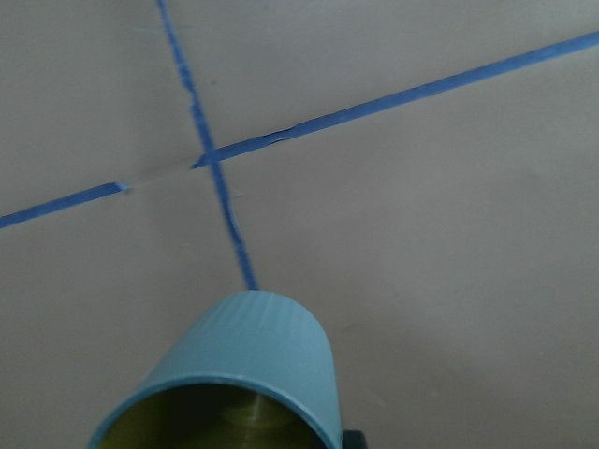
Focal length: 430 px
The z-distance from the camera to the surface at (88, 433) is 0.389 meters.
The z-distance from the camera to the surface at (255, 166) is 0.359 meters.
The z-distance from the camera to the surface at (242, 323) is 0.184 meters.
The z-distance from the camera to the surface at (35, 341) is 0.386 meters.
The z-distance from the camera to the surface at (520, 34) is 0.335 meters.
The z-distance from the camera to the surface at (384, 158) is 0.351 meters.
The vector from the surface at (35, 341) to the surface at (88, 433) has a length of 0.096 meters.
